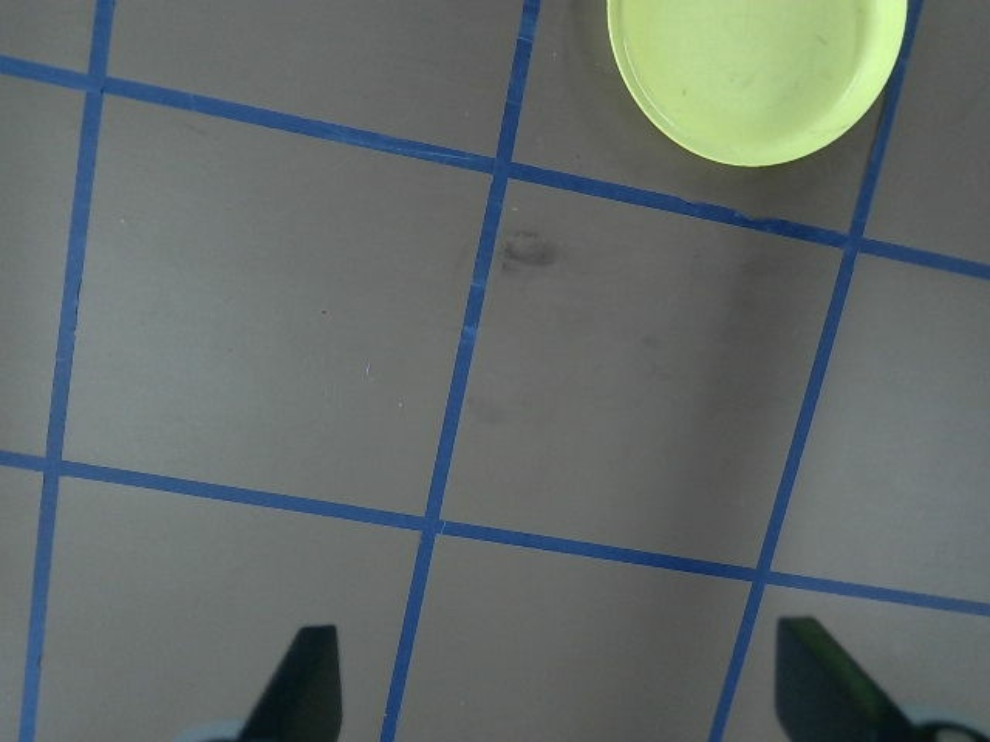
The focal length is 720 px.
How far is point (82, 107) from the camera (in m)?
0.42
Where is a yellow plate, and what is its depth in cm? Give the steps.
Pixel: (747, 81)
Endpoints: (625, 82), (885, 82)
Span in the image = 885 - 625 = 260 px
True span ≈ 16.2 cm
Distance from the camera = focal length · true span / span in the image = 720 · 16.2 / 260 = 44.9 cm
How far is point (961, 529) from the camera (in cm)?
51.8
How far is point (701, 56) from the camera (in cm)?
43.9
